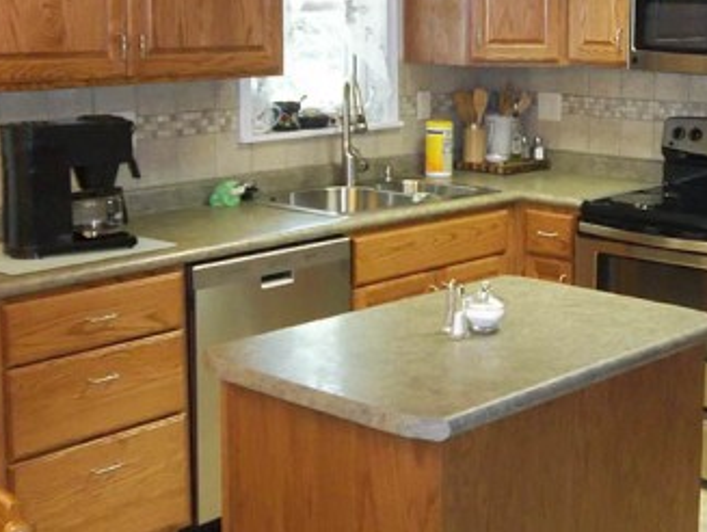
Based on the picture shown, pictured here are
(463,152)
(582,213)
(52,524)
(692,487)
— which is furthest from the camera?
(463,152)

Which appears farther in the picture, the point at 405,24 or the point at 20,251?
the point at 405,24

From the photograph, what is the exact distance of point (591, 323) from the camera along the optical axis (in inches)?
105

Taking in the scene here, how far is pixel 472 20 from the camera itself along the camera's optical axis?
4712 millimetres

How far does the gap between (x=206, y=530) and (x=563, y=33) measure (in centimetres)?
215

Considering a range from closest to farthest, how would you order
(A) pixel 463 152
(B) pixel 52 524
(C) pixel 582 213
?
1. (B) pixel 52 524
2. (C) pixel 582 213
3. (A) pixel 463 152

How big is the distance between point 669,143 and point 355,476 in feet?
9.02

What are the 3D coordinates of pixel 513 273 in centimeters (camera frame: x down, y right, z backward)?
(3, 58, -460)

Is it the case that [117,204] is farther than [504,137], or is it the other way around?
[504,137]

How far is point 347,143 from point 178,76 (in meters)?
0.94

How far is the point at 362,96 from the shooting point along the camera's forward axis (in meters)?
4.84

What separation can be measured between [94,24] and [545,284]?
1.48 m

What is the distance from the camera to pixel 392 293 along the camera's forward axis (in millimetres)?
4148

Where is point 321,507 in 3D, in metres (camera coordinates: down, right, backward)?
(0.45, -0.06, -2.43)

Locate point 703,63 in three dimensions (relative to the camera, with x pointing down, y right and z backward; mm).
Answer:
(-691, 1200, -4223)

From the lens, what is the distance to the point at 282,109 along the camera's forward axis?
4551 millimetres

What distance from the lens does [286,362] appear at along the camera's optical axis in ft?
8.10

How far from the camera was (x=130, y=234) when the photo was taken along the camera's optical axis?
365cm

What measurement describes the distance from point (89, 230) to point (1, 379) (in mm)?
532

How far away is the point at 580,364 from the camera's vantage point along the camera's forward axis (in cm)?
240

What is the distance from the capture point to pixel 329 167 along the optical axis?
4699mm

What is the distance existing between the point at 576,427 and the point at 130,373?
1.44 m

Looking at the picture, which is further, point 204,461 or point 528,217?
point 528,217
